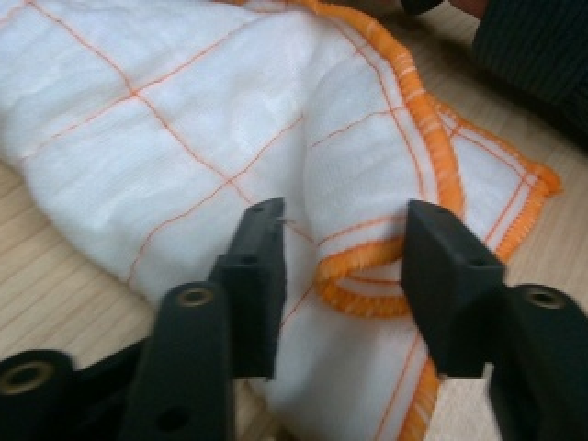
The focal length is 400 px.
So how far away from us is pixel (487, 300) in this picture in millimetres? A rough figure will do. 70 millimetres
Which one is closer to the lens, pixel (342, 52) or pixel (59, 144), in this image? pixel (59, 144)
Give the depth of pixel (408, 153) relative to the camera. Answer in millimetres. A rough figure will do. 111 millimetres
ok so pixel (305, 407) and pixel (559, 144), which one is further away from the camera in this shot pixel (559, 144)
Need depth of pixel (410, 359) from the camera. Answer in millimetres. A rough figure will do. 104 millimetres
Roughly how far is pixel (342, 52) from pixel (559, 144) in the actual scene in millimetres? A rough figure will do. 111 millimetres
